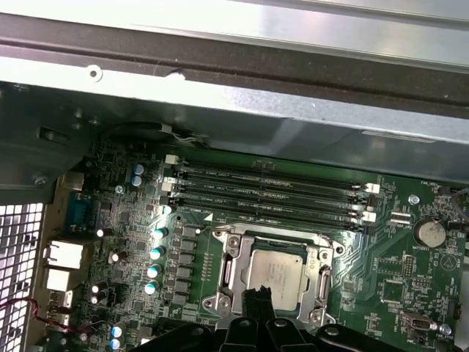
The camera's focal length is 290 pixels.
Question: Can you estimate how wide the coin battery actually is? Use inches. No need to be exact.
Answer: 1 inch

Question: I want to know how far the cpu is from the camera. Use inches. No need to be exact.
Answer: 8 inches

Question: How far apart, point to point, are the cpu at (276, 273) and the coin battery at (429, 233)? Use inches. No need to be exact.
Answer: 5 inches

